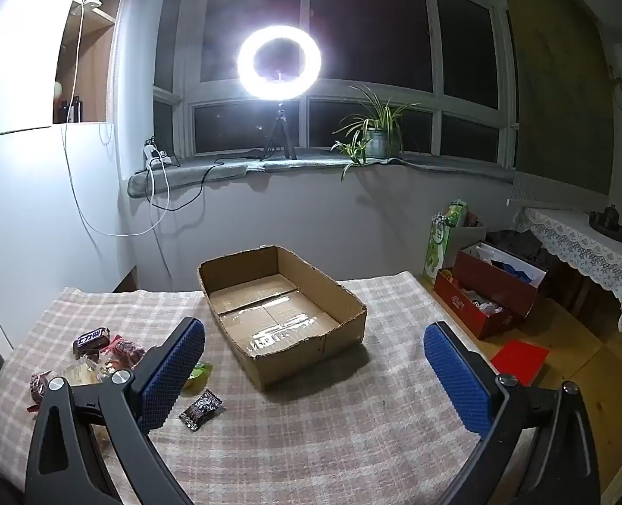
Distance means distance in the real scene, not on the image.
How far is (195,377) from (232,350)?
0.077m

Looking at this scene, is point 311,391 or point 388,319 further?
point 388,319

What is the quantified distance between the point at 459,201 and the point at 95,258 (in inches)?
48.40

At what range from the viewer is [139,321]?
14.75 inches

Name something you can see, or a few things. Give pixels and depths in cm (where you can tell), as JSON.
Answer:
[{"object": "ring light", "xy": [279, 62]}, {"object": "dark wrapper", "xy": [202, 408], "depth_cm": 23.6}, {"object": "box", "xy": [283, 306], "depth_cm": 43.2}]

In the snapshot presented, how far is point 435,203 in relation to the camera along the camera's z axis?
0.887 metres

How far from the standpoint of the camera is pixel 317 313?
0.416 meters

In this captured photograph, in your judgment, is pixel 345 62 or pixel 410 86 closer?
pixel 345 62

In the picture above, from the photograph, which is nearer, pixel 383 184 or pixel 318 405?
pixel 318 405

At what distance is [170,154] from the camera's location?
4.162 feet

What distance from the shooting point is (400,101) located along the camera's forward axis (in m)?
1.398

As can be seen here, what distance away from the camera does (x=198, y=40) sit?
1.078 m

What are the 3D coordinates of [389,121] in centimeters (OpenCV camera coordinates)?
(24.3, -40.7, 73.1)

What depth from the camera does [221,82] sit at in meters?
1.225

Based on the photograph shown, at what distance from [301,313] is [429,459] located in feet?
0.949

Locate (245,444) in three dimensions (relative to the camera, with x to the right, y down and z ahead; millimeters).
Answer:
(-65, 193, 209)

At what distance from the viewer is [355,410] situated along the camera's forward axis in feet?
0.820

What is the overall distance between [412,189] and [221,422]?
0.867 metres
